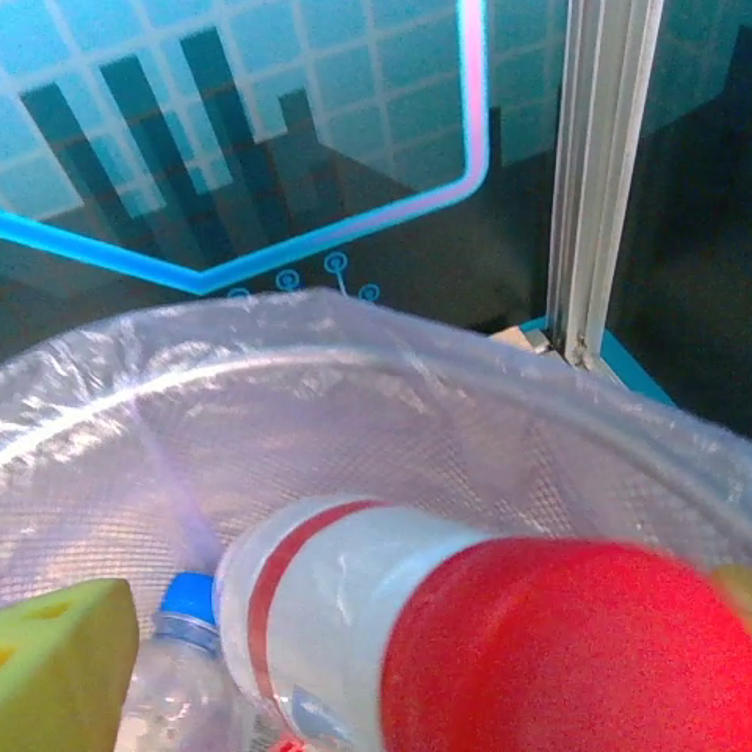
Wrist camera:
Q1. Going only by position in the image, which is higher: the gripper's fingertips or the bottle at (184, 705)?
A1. In the image, the gripper's fingertips appear higher than the bottle at (184, 705).

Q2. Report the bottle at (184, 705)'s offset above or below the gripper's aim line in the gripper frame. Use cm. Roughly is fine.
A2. It's 12 centimeters down.

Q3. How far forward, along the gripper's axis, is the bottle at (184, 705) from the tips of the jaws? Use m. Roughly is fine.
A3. Around 0.07 meters to go.

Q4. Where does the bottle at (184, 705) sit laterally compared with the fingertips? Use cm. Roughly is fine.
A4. I'd say 6 centimeters to the left.

